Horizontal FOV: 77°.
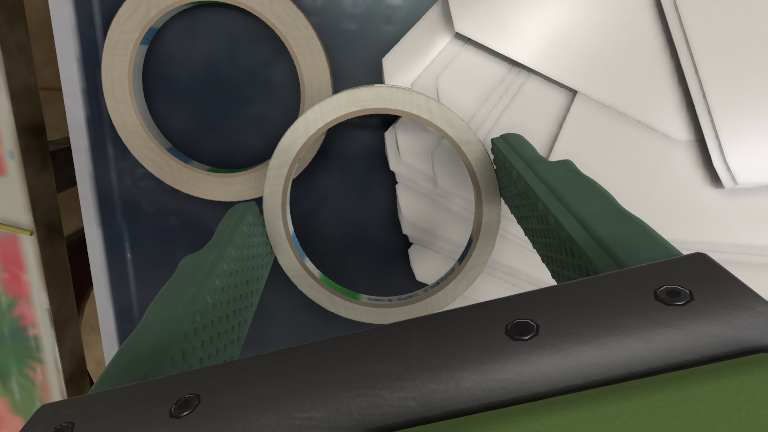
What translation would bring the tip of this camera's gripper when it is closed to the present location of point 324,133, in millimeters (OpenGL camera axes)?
(-26, 31, -39)

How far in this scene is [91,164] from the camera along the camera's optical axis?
239mm

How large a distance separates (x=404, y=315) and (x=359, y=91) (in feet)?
0.296

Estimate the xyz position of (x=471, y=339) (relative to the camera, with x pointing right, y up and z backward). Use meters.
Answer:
(0.012, -0.017, -0.068)

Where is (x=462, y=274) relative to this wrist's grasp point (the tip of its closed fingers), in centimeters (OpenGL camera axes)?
(3.3, -3.0, -0.6)

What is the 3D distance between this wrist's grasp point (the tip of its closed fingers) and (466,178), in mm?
61

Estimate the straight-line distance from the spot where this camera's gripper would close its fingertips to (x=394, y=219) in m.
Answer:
0.063

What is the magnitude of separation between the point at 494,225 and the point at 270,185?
86 mm

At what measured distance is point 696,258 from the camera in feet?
0.233

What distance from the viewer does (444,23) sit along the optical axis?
21.2 cm

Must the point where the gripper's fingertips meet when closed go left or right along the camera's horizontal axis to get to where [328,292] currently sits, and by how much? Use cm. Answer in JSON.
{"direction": "left", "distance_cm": 2.0}

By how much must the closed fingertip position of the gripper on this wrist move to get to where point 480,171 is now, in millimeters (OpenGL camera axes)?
(38, 9, 7)

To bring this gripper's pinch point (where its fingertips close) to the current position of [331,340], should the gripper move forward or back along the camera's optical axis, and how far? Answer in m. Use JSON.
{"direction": "back", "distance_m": 0.109}

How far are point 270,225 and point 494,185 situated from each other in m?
0.086

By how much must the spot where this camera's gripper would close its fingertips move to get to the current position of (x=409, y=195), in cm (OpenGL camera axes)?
(1.5, 0.3, -5.1)

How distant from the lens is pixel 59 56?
0.223m

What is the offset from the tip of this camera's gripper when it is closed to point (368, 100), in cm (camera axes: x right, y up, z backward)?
(-0.3, 3.4, 1.5)

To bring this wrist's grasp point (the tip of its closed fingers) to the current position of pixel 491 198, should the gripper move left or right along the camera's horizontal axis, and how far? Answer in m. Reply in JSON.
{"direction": "right", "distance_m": 0.043}

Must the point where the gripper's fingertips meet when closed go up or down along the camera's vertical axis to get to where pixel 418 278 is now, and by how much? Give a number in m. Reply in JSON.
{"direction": "down", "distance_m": 0.040}

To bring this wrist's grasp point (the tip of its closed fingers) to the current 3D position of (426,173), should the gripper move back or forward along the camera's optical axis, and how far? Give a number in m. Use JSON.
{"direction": "forward", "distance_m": 0.043}
